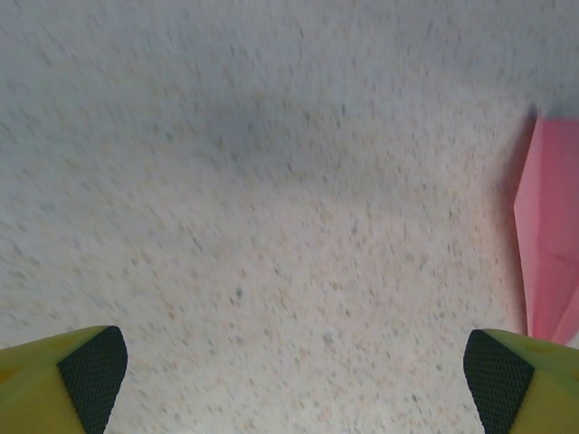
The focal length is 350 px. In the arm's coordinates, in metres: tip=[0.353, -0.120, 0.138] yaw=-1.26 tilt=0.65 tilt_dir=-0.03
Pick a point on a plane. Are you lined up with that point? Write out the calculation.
Plane: pixel (550, 235)
Going straight down, the gripper lands at: (244, 298)
Gap right in the picture ≈ 0.216 m
Gap up in the picture ≈ 0.042 m
Picture right, in the arm's axes = (cos(yaw), sin(yaw)) = (cos(-1.26), sin(-1.26)) = (0.306, -0.952)
Picture up, in the arm's axes = (-sin(yaw), cos(yaw)) = (0.952, 0.306)
Move = gap right × picture right + gap up × picture up = 0.216 × (0.306, -0.952) + 0.042 × (0.952, 0.306) = (0.106, -0.193) m
New position = tip + move = (0.353, -0.120) + (0.106, -0.193) = (0.459, -0.313) m
Length of the move = √(0.106² + (-0.193)²) = 0.220 m
Lined up (within 0.02 m)? 0.220 ≥ 0.02, so no
